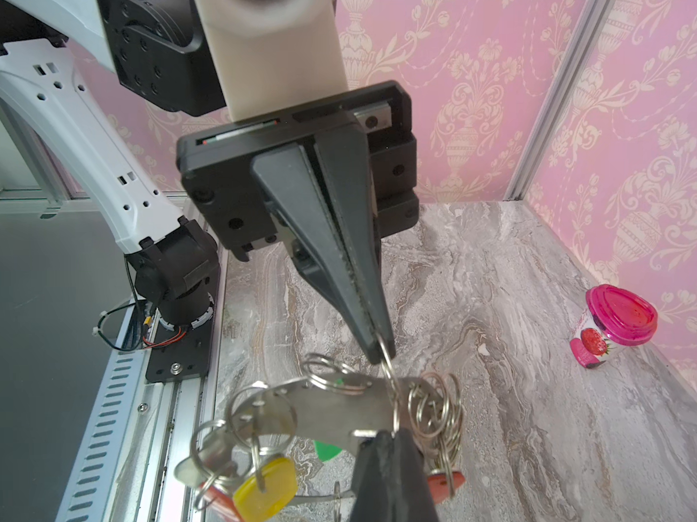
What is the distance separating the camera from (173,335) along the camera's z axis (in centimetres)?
49.0

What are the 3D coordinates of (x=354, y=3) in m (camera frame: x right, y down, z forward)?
(0.015, -0.415, 0.567)

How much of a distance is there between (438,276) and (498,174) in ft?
1.34

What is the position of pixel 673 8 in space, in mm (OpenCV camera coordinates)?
(543, -397, 480)

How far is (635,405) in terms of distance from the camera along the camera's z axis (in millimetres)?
448

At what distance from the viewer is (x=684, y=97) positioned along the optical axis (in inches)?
18.67

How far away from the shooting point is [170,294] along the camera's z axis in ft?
1.40

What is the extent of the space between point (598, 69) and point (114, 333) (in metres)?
0.97

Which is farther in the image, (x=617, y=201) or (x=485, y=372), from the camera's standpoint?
(x=617, y=201)

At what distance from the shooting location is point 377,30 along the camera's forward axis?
59.6 cm

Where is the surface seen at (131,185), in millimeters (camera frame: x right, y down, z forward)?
(-232, -78, 394)

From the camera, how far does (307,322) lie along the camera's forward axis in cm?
52.6

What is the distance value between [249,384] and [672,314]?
700 mm

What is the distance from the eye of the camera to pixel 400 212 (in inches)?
6.86

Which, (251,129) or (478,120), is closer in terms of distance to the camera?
(251,129)

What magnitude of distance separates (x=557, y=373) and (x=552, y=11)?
65.3 centimetres

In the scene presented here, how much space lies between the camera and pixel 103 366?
0.47m

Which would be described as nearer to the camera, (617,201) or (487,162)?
(617,201)

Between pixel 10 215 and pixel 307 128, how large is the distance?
754mm

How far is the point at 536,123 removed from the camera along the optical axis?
754mm

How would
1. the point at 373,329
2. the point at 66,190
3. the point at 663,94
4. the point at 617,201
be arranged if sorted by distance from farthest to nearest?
the point at 66,190 > the point at 617,201 > the point at 663,94 > the point at 373,329

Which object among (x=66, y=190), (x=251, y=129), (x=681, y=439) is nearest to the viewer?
(x=251, y=129)

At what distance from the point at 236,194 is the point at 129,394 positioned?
410 millimetres
